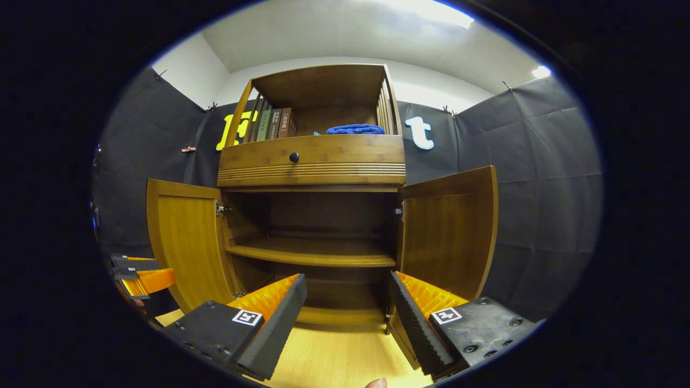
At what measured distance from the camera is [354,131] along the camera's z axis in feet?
1.71

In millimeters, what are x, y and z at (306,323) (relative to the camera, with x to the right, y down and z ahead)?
(-137, 492, 440)

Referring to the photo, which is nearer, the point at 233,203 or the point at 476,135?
the point at 233,203

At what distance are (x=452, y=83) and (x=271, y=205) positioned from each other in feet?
7.08

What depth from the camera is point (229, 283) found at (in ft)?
1.29

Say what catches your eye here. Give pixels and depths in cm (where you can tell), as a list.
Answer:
- bare shelf [318,253]: 51.3 cm
- small dark round knob [294,156]: 40.6 cm
- folded blue cloth [356,129]: 52.6 cm
- floor [335,360]
- drawer [323,156]: 42.7 cm

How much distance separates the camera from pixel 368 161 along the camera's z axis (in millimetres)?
425

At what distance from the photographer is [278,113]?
2.225 feet

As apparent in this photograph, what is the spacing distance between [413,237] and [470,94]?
6.799ft

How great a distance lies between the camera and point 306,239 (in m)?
0.70

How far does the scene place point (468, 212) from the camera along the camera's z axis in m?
0.19

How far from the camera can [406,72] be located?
3.875ft

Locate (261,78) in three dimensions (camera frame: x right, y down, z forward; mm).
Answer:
(-364, -583, 512)

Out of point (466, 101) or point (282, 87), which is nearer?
point (282, 87)

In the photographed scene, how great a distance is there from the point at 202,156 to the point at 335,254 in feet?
3.18

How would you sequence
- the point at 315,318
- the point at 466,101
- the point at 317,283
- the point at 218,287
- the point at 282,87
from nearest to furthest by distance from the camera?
1. the point at 218,287
2. the point at 315,318
3. the point at 282,87
4. the point at 317,283
5. the point at 466,101

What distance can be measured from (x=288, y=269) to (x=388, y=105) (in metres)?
0.94

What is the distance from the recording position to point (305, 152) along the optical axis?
1.404 ft
